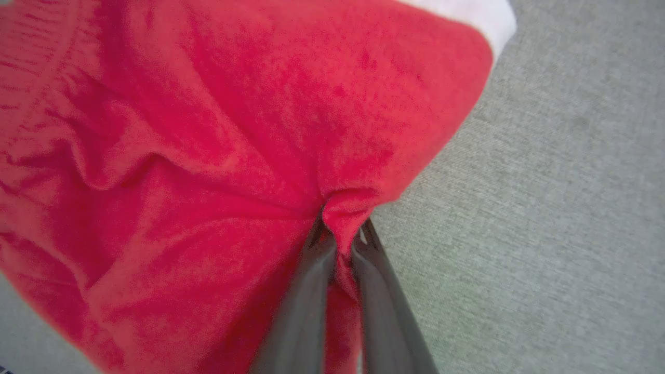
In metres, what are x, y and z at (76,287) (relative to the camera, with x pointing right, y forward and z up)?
(-0.106, 0.100, -0.042)

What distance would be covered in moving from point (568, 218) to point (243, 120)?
0.132 m

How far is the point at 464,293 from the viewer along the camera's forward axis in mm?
100

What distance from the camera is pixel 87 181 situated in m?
0.098

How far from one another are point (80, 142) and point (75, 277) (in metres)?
0.055

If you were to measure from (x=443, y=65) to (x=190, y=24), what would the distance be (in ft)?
0.315

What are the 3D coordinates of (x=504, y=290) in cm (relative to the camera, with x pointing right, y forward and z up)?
(6.7, 9.9, -4.1)

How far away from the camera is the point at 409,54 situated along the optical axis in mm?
92

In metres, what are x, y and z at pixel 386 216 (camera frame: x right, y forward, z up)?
(0.021, 0.101, -0.012)

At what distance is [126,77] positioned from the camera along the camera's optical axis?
0.330 feet

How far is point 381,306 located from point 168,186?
91 millimetres

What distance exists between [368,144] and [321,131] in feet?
0.059

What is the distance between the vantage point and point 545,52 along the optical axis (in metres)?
0.100

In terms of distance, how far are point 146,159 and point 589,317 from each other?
0.187 metres

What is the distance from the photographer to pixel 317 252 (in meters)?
0.078

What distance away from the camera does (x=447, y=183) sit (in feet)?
0.326

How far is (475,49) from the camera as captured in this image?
9.5 cm

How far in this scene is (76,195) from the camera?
102 millimetres
